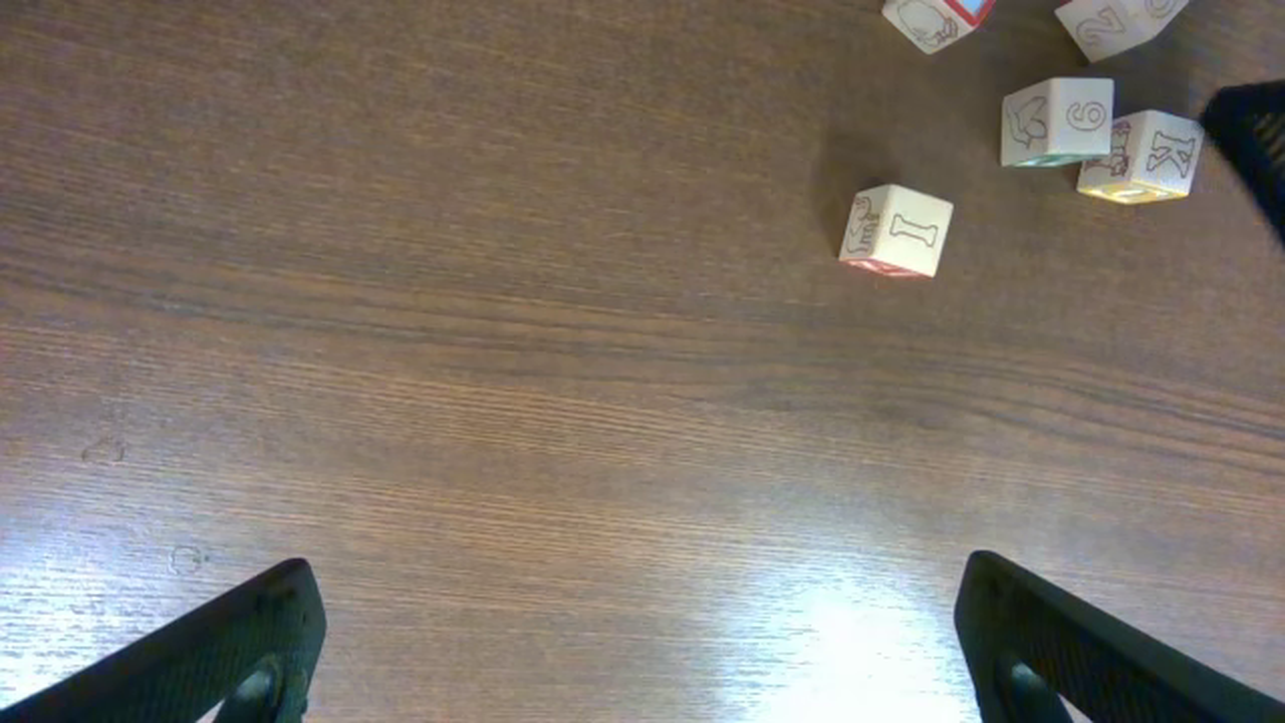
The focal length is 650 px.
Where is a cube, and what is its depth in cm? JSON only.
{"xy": [1055, 127], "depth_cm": 26.6}
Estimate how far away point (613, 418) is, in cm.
28.0
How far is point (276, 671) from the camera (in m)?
0.083
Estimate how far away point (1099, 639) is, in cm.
6.8
